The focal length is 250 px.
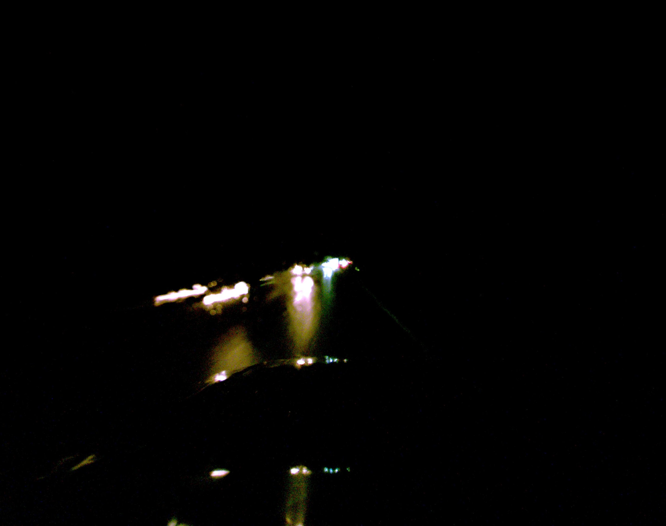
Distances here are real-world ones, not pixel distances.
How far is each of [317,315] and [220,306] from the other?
3.11 m

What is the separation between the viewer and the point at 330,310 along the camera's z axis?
8.06 metres

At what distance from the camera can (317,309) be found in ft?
26.5

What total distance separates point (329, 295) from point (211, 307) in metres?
5.12

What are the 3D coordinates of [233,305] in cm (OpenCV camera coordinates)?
(-332, 139, 791)

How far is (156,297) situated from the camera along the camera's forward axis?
11.4m

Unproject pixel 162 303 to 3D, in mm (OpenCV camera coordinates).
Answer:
(-6930, 1641, 9866)

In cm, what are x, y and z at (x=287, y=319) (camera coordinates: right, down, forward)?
(-137, 156, 676)

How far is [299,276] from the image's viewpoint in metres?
29.5

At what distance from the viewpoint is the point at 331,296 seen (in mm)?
11273

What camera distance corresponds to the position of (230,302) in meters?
7.96

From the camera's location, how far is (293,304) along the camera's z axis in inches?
359

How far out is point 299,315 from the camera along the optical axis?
7.28 metres

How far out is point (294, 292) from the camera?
41.2 ft
